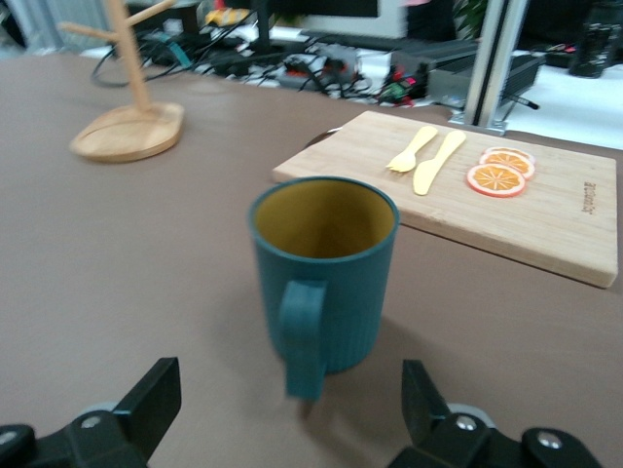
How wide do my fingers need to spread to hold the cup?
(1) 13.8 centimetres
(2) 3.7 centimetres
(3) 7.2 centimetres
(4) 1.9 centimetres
(3) 7.2 centimetres
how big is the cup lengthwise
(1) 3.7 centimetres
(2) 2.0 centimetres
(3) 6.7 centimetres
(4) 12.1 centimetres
(4) 12.1 centimetres
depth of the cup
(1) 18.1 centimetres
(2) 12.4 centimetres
(1) 18.1 centimetres
